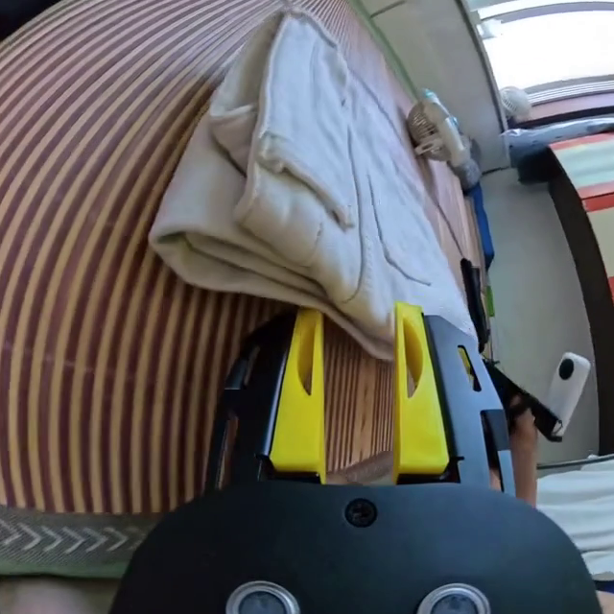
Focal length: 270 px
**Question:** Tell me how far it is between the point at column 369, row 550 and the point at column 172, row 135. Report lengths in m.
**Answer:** 0.253

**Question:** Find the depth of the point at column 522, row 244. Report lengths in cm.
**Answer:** 155.8

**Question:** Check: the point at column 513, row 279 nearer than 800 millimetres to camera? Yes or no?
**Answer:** no

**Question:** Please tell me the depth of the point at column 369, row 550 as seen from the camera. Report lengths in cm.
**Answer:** 3.9

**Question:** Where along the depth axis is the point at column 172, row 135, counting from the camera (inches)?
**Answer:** 6.9

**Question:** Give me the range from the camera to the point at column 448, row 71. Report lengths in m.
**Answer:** 1.158

